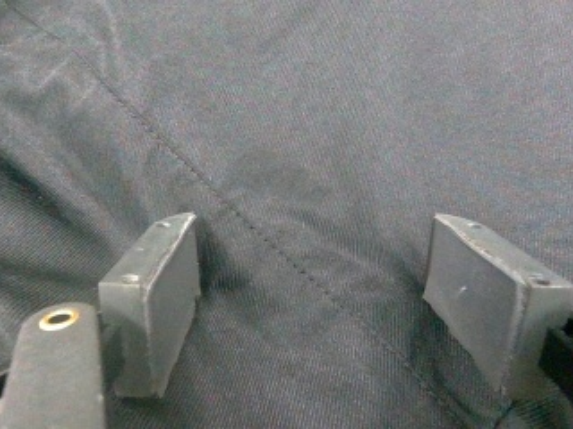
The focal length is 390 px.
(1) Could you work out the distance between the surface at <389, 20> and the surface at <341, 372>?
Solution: 13.4cm.
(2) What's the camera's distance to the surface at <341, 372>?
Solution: 11.6cm.
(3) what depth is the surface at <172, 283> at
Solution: 7.7cm.
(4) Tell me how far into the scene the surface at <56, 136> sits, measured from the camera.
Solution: 14.2cm.
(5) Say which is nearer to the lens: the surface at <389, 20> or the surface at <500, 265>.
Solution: The surface at <500, 265>.
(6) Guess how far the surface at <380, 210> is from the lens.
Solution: 13.0cm.
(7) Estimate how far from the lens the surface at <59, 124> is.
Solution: 14.5cm.
